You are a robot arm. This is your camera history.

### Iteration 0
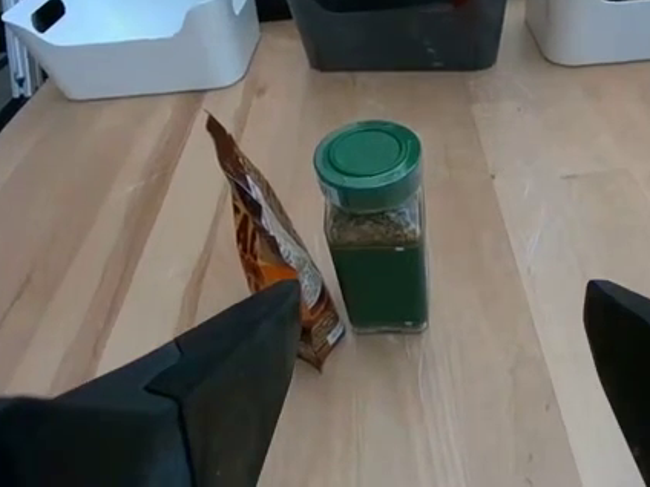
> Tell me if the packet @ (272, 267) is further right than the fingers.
No

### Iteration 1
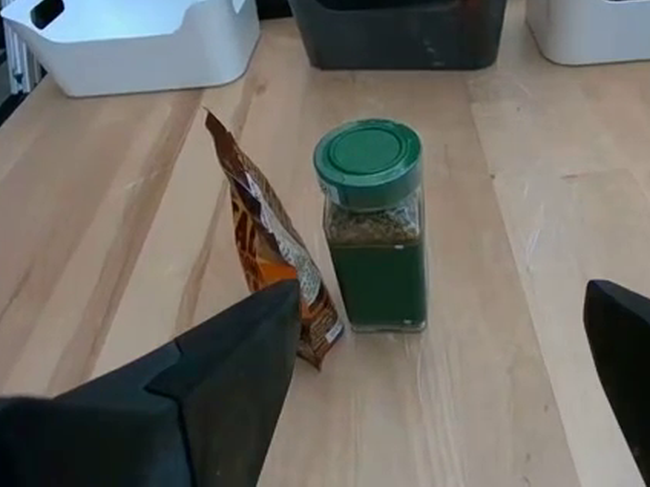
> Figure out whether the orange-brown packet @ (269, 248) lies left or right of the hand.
left
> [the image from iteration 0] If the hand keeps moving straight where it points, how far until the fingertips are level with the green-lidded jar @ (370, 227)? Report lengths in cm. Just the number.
9.6
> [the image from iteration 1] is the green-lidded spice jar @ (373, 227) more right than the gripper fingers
No
